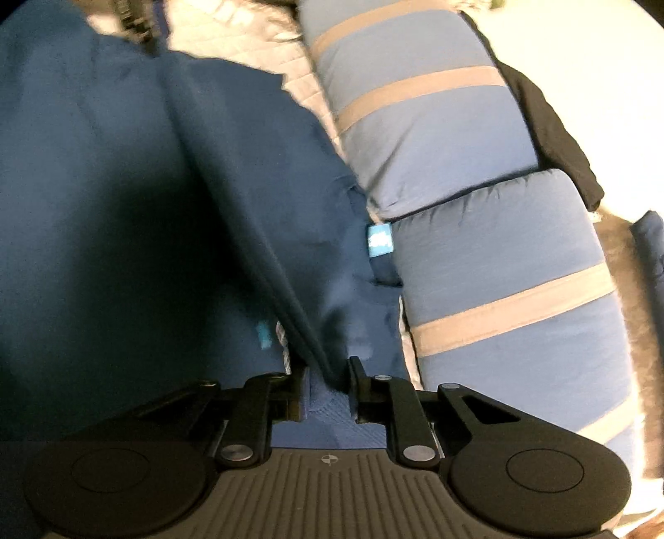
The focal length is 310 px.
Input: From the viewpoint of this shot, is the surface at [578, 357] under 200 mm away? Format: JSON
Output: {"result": false}
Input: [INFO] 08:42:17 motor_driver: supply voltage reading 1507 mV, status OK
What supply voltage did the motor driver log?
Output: 1507 mV
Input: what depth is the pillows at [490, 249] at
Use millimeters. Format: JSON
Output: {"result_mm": 387}
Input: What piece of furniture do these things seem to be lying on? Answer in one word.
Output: Bed
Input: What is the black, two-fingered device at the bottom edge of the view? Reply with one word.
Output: Gripper
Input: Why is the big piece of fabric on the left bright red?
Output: It isn't red; the fabric on the left is dark blue.
